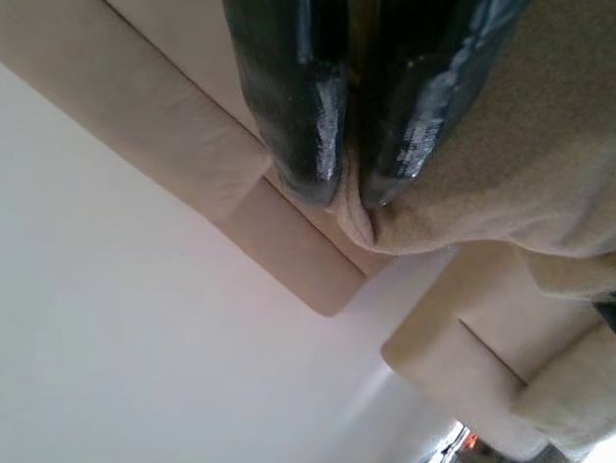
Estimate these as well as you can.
Judge whether the spot at pixel [586, 342] lies more than 200 centimetres away from the camera.
Answer: No
does the spot at pixel [455, 201] sit closer to the lens than the spot at pixel [469, 308] does
Answer: Yes
Next, the distance between the spot at pixel [463, 278] and the spot at pixel [469, 308]. Tell me briefly.
Answer: About 7.0 centimetres apart.
Tell me the distance from the viewpoint to the spot at pixel [188, 136]. Tell me briefly.
Answer: I'd say 82.3 centimetres.
How far away does the spot at pixel [340, 138] sit from the point where this was shot? Tell me briefly.
Answer: It's about 7.0 centimetres away.
